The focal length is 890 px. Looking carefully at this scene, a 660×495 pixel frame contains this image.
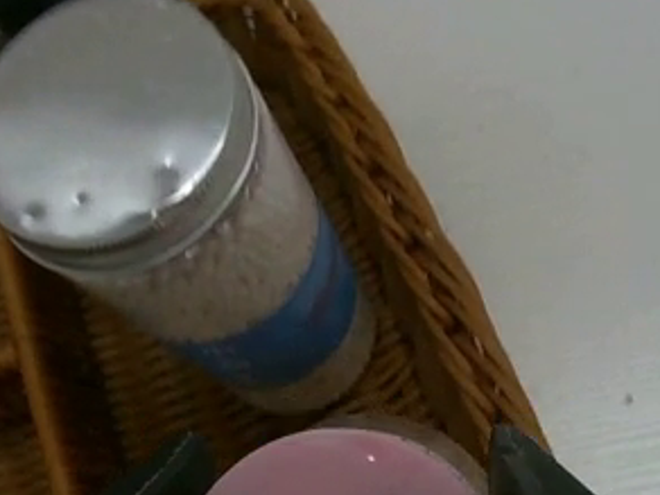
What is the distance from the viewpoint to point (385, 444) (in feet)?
0.372

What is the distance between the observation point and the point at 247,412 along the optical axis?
30.8 cm

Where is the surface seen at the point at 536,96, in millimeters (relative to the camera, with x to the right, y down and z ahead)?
(80, -58, 346)

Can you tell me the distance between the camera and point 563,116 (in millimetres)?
340

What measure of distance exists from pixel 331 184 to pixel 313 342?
0.315 ft

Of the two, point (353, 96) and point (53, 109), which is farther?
point (353, 96)

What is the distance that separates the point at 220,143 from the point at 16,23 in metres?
0.080

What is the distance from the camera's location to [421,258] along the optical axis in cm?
26.5

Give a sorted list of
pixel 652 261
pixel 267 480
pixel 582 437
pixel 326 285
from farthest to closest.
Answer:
pixel 652 261, pixel 582 437, pixel 326 285, pixel 267 480

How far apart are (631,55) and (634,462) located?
15.9cm

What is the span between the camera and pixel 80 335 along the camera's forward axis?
0.321m

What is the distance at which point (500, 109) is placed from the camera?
0.347m

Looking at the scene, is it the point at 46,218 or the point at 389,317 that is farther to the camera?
the point at 389,317

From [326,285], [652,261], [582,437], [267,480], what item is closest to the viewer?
[267,480]

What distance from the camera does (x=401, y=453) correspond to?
0.113 m

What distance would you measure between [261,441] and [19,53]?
0.161 meters

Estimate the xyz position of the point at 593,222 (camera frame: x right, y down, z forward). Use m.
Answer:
(0.096, -0.009, 0.320)

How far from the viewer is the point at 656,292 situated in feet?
0.999

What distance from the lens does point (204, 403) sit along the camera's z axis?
31.2 centimetres

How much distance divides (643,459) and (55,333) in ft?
0.646

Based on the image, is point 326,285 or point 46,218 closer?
point 46,218

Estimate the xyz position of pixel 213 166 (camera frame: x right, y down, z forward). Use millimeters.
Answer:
(-22, -15, 172)
